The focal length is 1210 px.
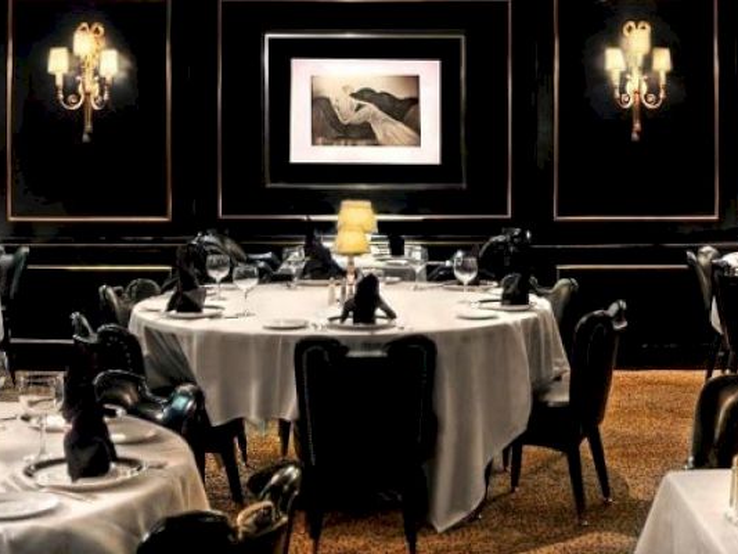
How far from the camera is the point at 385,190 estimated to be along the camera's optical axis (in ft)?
28.8

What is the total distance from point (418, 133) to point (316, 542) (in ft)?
16.5

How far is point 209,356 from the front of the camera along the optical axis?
4.58 meters

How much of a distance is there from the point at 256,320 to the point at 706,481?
2706 millimetres

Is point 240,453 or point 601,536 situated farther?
point 240,453

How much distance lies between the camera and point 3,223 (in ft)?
28.5

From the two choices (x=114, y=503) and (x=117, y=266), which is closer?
(x=114, y=503)

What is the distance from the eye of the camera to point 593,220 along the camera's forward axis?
871cm

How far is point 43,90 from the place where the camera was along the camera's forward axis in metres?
8.71

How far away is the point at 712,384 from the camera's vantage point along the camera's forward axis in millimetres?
2824

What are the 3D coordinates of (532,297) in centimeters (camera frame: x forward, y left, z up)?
(567, -76, -9)

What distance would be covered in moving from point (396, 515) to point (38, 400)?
2659 millimetres

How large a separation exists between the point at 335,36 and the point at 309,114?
1.93ft

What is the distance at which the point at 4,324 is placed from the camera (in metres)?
8.03

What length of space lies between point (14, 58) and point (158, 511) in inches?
281

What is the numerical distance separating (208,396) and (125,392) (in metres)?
1.57

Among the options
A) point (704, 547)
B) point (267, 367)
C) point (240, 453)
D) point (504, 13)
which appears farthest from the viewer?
point (504, 13)

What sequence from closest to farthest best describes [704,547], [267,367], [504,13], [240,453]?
[704,547] → [267,367] → [240,453] → [504,13]

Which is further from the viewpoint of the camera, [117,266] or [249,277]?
[117,266]

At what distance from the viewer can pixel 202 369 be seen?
459cm

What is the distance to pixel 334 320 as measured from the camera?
15.7ft

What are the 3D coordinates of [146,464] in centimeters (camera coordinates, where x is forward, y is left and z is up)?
(235, 43, -36)

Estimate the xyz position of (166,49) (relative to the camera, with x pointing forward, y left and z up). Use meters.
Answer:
(8.64, 1.45, 1.63)
